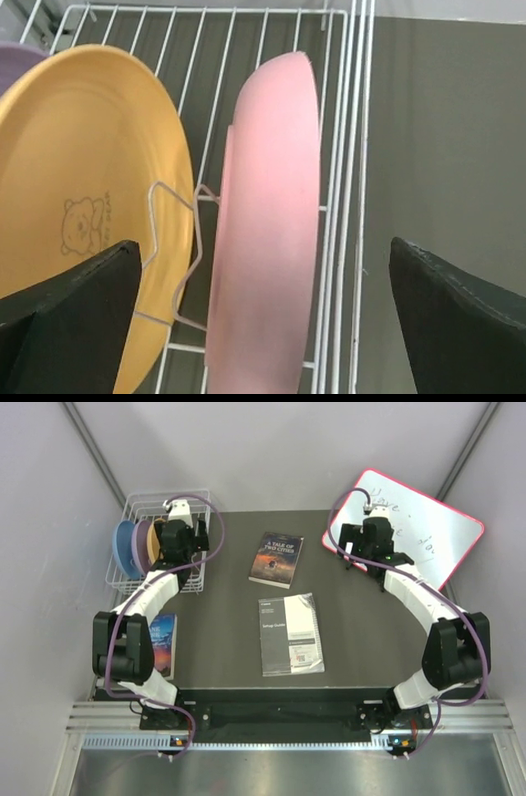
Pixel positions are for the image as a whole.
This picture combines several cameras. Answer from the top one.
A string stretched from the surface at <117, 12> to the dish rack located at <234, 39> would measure 13.1 cm.
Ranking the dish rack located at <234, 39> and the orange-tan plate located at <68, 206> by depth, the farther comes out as the dish rack.
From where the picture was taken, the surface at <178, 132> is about 30.6 cm away.
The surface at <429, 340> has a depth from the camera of 11.2 cm.
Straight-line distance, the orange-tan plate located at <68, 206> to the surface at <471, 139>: 30.5 cm.
